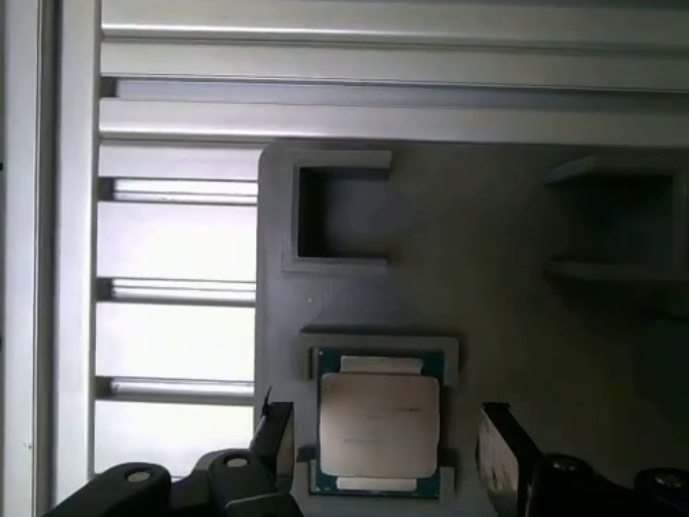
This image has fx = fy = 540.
[request] What distance is there between point (97,307) and the cpu at (380,426), in inches? A rough figure will do. Tell me briefly.
[reply] Roughly 5 inches.
[request] Could you estimate how far the cpu at (380,426) is from the camera, in inches? A rough figure will do. Tell me briefly.
[reply] Roughly 8 inches from the viewpoint.
[request] How much distance separates the camera from point (139,335), in inches? A rough figure will do. Tell me briefly.
[reply] Close to 8 inches.
[request] What is the distance between point (489,331) and point (274,516), measured point to point, in inches? A rough figure will do. Tell me briefly.
[reply] Roughly 5 inches.
[request] Hey, which is nearer the camera, point (274,516) or point (489,331)? Tell me briefly.
[reply] Going with point (274,516).
